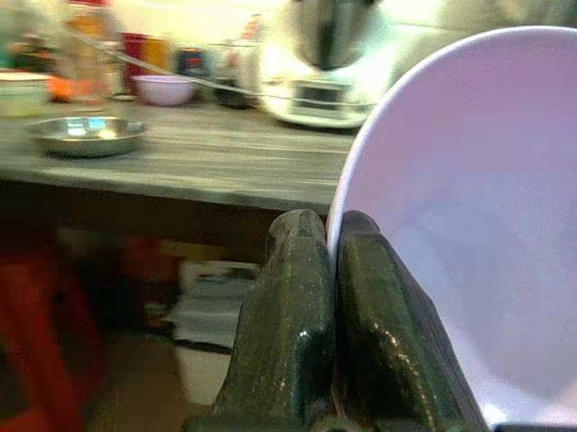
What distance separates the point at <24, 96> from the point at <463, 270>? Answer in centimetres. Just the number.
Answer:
85
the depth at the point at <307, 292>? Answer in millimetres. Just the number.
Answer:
62
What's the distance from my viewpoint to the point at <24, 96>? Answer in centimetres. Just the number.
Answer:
71
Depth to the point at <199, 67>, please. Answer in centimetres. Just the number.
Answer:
101
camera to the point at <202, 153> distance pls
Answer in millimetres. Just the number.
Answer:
576
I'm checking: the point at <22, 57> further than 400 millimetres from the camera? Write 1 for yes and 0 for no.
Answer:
1
